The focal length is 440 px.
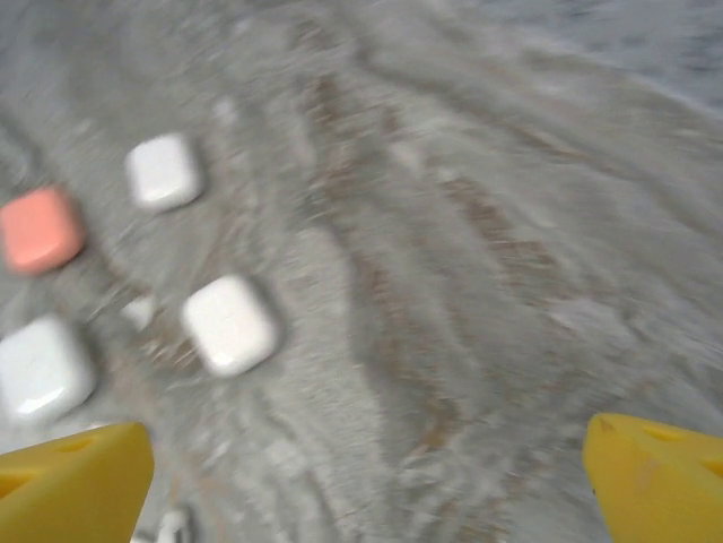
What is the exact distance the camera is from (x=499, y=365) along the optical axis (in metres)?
0.27

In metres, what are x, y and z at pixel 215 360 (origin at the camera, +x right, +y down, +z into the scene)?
(-0.085, 0.050, 0.252)

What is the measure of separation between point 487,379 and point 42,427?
26.0 cm

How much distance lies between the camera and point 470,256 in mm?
304

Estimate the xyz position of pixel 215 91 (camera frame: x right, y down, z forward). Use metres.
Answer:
(-0.126, -0.154, 0.375)

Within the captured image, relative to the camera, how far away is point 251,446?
0.25 m

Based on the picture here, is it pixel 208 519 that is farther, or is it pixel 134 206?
pixel 134 206

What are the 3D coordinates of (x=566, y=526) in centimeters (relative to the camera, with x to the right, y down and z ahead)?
(10.7, 13.4, 23.0)

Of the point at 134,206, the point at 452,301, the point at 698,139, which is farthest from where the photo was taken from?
the point at 698,139

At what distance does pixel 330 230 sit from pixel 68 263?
18.0 cm

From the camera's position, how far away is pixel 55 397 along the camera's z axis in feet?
0.79

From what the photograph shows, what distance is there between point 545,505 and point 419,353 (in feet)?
0.34

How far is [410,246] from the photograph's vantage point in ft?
1.01

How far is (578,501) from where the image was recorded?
23.6 centimetres

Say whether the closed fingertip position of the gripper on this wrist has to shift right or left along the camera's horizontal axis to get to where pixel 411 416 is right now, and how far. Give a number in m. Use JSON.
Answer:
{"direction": "right", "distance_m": 0.027}

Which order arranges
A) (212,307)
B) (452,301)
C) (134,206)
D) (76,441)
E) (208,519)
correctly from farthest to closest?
1. (134,206)
2. (452,301)
3. (212,307)
4. (208,519)
5. (76,441)

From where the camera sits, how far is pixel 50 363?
0.25 metres

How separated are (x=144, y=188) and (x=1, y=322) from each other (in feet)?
0.40

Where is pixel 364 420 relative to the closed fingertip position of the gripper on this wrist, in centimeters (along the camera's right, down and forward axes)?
(0.0, 5.0, 16.1)

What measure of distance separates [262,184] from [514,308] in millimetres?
200

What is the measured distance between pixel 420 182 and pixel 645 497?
0.913ft

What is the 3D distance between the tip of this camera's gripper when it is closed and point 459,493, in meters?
0.17

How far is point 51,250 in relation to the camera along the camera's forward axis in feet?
0.93

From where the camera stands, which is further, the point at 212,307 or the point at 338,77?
the point at 338,77

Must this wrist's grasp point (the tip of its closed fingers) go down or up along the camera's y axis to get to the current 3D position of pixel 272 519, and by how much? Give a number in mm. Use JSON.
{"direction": "down", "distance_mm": 95}

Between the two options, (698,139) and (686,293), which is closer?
(686,293)

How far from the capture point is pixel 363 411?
0.26 m
